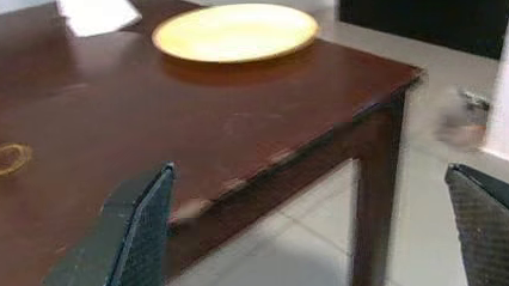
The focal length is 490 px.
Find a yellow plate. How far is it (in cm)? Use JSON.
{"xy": [274, 23], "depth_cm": 69.5}
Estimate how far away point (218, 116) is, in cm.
46.6
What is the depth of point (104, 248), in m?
0.079
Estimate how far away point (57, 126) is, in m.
0.458
